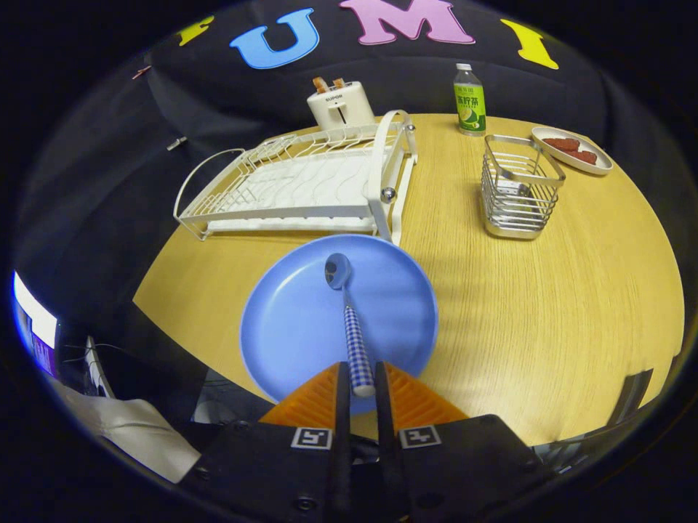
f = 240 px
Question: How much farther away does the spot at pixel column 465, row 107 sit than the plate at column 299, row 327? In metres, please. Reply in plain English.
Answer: The difference in camera distance, the spot at pixel column 465, row 107 minus the plate at column 299, row 327, is 0.113 m.

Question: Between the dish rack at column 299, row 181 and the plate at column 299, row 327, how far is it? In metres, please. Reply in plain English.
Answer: The dish rack at column 299, row 181 lies at a distance from the plate at column 299, row 327 of about 0.308 m.

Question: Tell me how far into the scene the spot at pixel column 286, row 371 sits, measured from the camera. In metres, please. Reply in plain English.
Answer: From the look of it, the spot at pixel column 286, row 371 is 0.189 m from the camera.

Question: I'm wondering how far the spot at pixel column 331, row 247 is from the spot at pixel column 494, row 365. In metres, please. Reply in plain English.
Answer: The distance of the spot at pixel column 494, row 365 from the spot at pixel column 331, row 247 is about 0.203 m.

